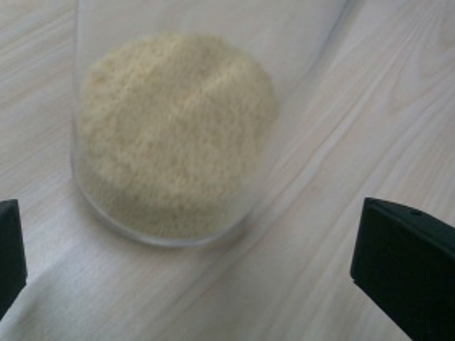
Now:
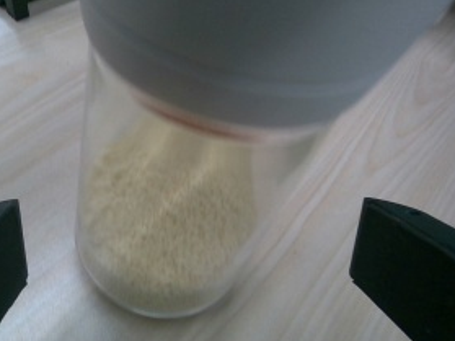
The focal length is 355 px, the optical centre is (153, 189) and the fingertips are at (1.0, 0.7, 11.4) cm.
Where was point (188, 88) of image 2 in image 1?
out of view
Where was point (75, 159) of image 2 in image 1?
[71, 88]
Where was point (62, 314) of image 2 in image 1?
[58, 248]
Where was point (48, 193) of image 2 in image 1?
[42, 124]
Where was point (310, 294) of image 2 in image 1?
[331, 232]
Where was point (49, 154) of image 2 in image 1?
[43, 84]
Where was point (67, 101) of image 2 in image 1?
[63, 33]
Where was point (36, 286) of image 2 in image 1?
[29, 218]
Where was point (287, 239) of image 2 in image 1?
[306, 174]
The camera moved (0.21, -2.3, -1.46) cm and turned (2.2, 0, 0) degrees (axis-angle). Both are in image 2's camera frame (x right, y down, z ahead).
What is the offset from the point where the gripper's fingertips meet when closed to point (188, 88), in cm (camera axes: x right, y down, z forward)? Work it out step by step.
Same point in image 1: out of view, so can't triangulate
Depth ≈ 9.1 cm
Right of the camera = (x - centre x) · depth / focal length = (188 - 153) · 9.1 / 355 = 0.9 cm
Down from the camera = (y - centre y) · depth / focal length = (88 - 189) · 9.1 / 355 = -2.6 cm
Offset = (right, down, depth) - fingertips = (0.9, -2.6, 9.1) - (1.0, 0.7, 11.4) = (-0.1, -3.3, -2.3) cm
Would the fingertips close on that exact spot? no
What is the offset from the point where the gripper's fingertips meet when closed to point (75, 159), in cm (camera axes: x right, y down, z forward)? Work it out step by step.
Same point in image 1: (71, 88)
Lens distortion: small
With the camera's turn undone = (71, 88) rotated by (-2.2, 0, 0) degrees = (72, 103)
Parallax in y = 103 - 159 = -56 px
Pixels from centre = 103 - 189 = -86 px
Depth = (focal length · move down - pixels from centre · move ahead) / parallax = (355 · (-2.3) - (-86) · (-1.46)) / (-56) = (-816.5 - 125.56) / (-56) = -942.06 / (-56) = 16.8 cm
Right of the camera = (x - centre x) · depth / focal length = (75 - 153) · 16.8 / 355 = -3.7 cm
Down from the camera = (y - centre y) · depth / focal length = (159 - 189) · 16.8 / 355 = -1.4 cm
Offset = (right, down, depth) - fingertips = (-3.7, -1.4, 16.8) - (1.0, 0.7, 11.4) = (-4.7, -2.1, 5.4) cm
Would the fingertips close on that exact spot? no
